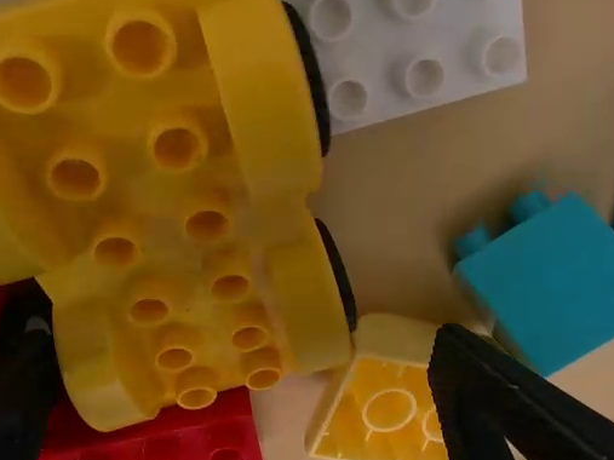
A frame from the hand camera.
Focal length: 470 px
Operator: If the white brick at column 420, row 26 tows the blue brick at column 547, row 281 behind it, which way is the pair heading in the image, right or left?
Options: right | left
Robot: left
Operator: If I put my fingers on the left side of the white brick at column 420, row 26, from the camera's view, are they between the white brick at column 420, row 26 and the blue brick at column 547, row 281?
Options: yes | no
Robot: no
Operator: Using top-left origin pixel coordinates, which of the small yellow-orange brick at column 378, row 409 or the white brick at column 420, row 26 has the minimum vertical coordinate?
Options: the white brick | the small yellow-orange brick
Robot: the white brick
